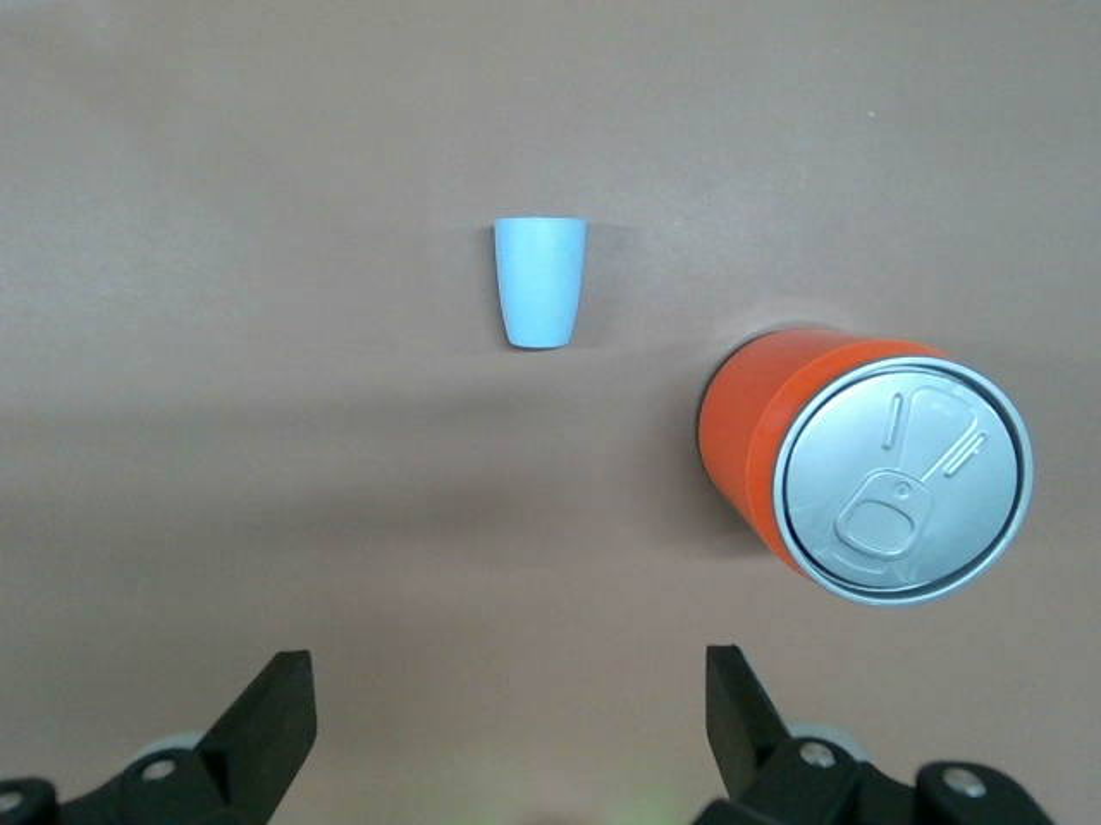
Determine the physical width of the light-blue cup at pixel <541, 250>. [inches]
About 2.7 in
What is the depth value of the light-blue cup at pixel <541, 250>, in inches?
About 20.6 in
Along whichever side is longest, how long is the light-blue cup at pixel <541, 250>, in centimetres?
About 10.7 cm
